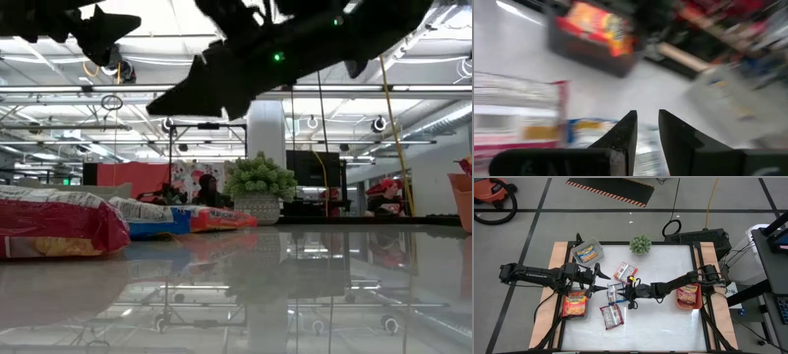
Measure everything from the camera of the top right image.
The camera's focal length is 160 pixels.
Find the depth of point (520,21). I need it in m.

Somewhere near 0.321 m.

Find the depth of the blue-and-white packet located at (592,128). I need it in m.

Somewhere near 0.227 m.

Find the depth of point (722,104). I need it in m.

Somewhere near 0.355 m.

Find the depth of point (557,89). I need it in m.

Somewhere near 0.218 m.

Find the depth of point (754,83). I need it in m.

Somewhere near 3.217 m.

